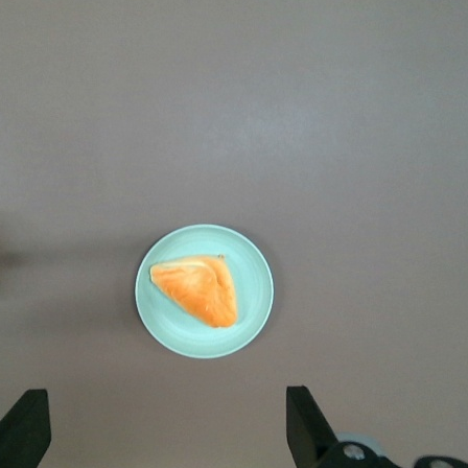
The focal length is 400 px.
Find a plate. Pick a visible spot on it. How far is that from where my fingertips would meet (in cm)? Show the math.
Where the fingertips would meet: pixel (171, 384), depth ≈ 15.5 cm
Plate: pixel (177, 329), depth ≈ 60.4 cm
Forward = object depth − fingertip depth = 60.4 − 15.5 = 44.9 cm
Right of the fingertips ≈ -2.0 cm
Down from the fingertips ≈ 7.1 cm
Distance = √(forward² + right² + down²) = √(44.9² + (-2.0)² + 7.1²) = 45.5 cm
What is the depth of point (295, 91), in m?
0.56
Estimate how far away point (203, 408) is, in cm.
63.5
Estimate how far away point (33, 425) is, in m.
0.13
